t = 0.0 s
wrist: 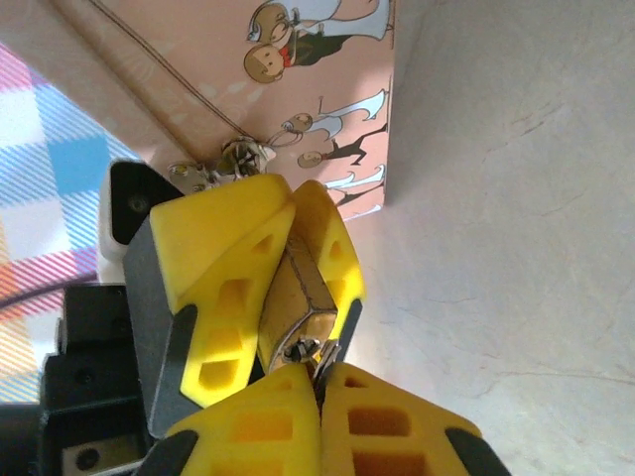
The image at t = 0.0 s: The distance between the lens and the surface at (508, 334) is 6.2 inches.
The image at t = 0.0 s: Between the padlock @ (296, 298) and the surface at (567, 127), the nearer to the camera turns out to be the padlock @ (296, 298).
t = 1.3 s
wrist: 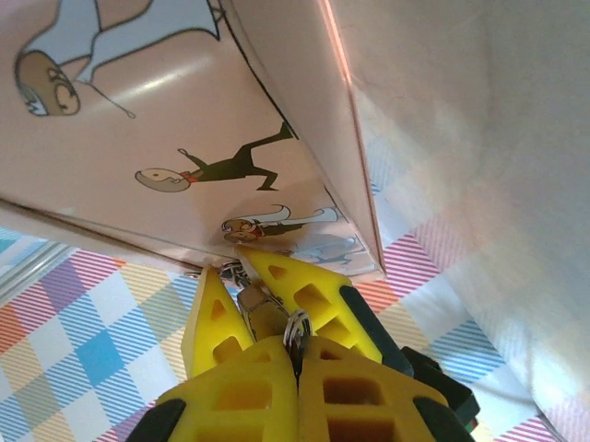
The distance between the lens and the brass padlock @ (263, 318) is 4.2 inches.
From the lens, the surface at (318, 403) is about 2.4 inches away.
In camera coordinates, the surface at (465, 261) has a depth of 14.1 inches.
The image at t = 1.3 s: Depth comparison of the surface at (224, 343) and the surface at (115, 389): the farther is the surface at (115, 389).
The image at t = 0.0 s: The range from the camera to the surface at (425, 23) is 6.6 inches.
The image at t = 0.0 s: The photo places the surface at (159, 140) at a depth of 4.7 inches.
